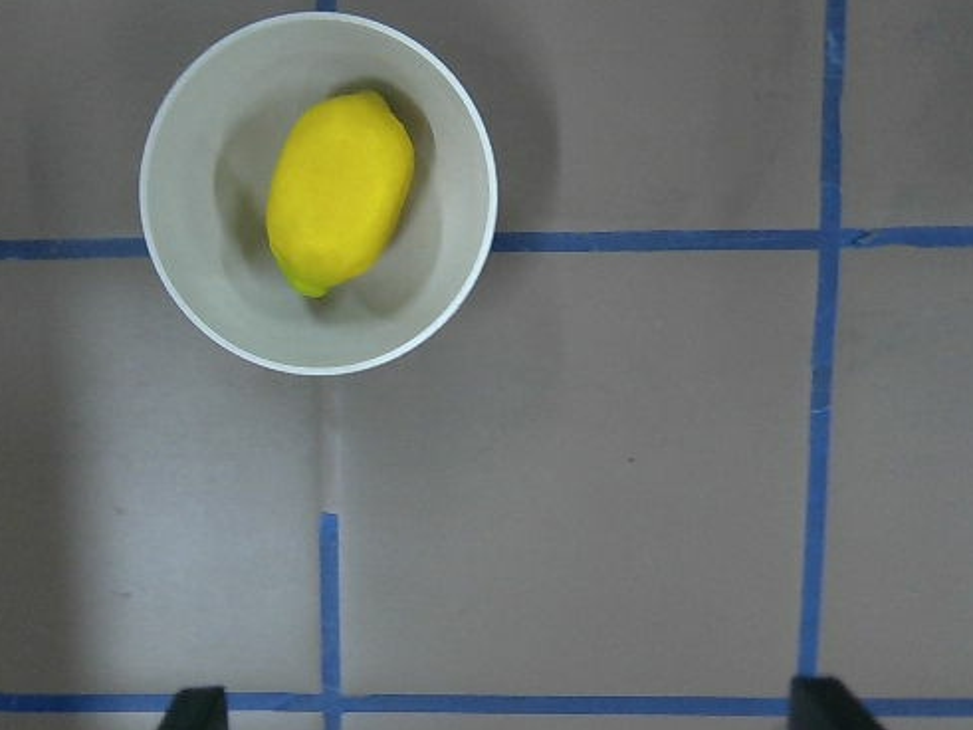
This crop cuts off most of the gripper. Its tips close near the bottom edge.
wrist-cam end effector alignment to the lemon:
2.0 inches to the left, then 4.7 inches up.
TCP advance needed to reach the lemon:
9.9 inches.
